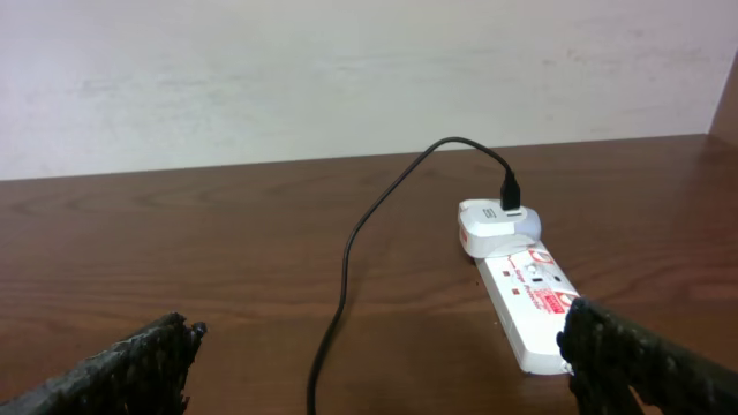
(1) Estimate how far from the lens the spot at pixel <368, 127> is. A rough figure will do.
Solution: 61 cm
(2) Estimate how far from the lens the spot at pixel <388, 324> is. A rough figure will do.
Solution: 32 cm
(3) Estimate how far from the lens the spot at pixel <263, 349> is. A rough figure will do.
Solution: 30 cm
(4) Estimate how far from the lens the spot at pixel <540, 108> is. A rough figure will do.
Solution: 59 cm
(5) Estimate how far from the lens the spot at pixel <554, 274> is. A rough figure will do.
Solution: 32 cm
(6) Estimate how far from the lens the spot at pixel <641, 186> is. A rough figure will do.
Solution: 48 cm
